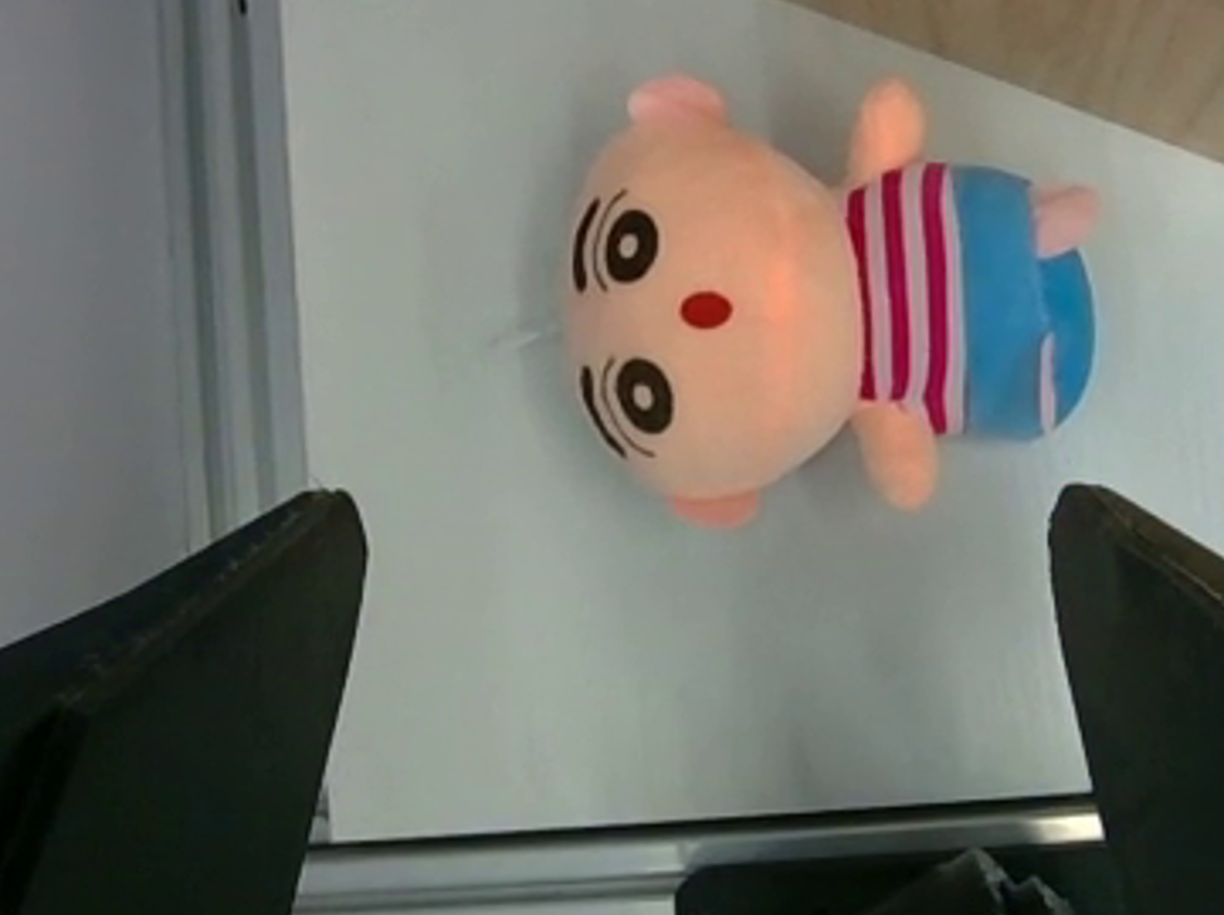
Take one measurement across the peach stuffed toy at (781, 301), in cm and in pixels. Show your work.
Physical size: about 16.0 cm
Edge pixels: (567, 301), (1090, 301)
Size in the image = 1090 - 567 = 523 px
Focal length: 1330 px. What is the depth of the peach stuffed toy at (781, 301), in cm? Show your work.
Distance = focal length * physical size / size in the image = 1330 * 16.0 / 523 = 40.7 cm
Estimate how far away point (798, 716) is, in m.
0.459
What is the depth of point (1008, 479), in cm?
45.3
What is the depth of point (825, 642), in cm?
46.0
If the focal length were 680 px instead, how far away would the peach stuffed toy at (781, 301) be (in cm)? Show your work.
Distance = focal length * physical size / size in the image = 680 * 16.0 / 523 = 20.8 cm
